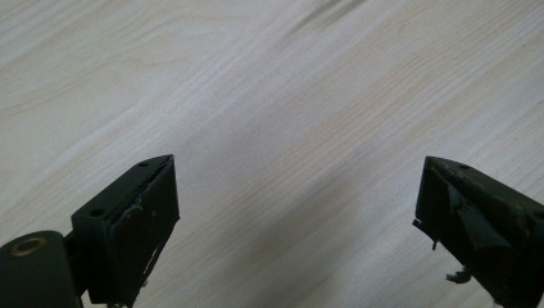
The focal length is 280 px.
The spot at (173, 253) and the spot at (472, 250): which of them is farther from the lens? Answer in a sentence.
It would be the spot at (173, 253).
Could you work out the distance between the pale wood-grain table seen at (257, 84) and the spot at (130, 288)? No need to be exact. Tell me briefly.
Looks like 11 cm.
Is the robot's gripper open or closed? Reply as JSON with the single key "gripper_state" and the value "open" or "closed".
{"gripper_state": "open"}
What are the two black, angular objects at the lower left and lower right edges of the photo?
They are the two fingers of the gripper.
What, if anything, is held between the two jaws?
Nothing
Estimate depth: the spot at (149, 72). No need to be exact. Tell me briefly.
Somewhere near 15 cm.
Say which is more distant from the camera: the pale wood-grain table seen at (257, 84) or the spot at (130, 288). Answer in a sentence.
The pale wood-grain table seen at (257, 84), it's more distant.
